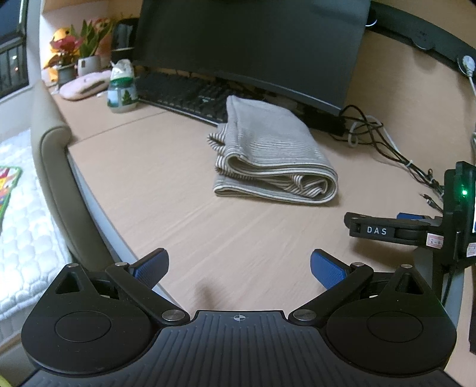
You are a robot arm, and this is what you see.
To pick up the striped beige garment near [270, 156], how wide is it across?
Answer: 15.2 cm
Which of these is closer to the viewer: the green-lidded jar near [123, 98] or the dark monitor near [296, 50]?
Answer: The dark monitor
